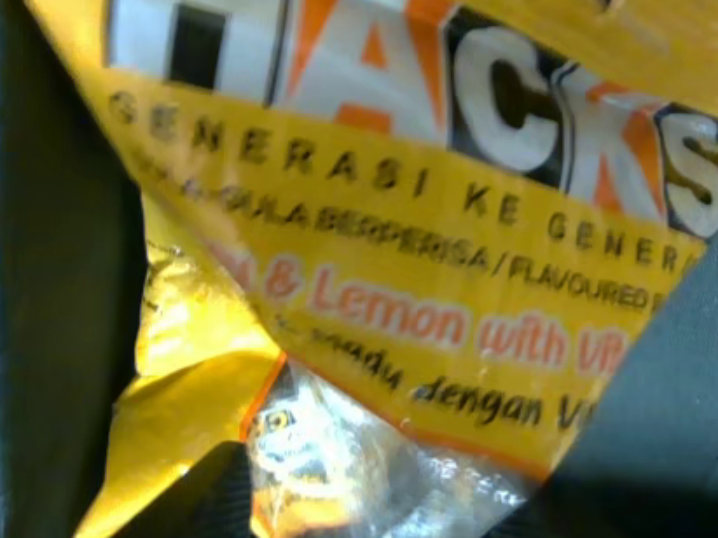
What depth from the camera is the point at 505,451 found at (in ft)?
0.212

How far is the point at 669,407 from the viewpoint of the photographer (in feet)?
0.551

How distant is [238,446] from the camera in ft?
0.294

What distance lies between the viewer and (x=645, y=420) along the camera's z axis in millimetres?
169

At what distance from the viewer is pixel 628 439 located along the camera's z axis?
0.563 feet

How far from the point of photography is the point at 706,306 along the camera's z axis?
0.514 ft

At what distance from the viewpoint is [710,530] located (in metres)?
0.180

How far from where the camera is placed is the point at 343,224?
0.197 ft

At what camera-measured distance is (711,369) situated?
0.164 metres
